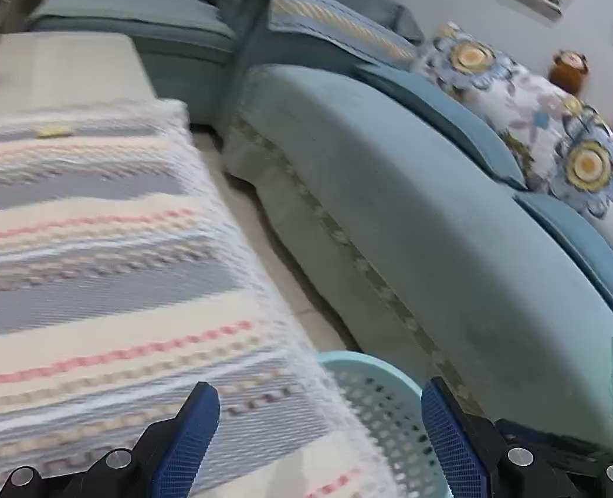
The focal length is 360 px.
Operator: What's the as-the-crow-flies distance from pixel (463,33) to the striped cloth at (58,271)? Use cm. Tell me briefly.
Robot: A string stretched from pixel (463,33) to the striped cloth at (58,271) would measure 148.3 centimetres.
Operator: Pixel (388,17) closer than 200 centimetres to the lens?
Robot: Yes
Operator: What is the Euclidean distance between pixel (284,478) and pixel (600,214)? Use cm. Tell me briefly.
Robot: The Euclidean distance from pixel (284,478) to pixel (600,214) measures 108.2 centimetres.
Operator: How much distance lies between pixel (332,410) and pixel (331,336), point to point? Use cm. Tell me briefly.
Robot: The estimated distance from pixel (331,336) to pixel (332,410) is 62.5 centimetres.
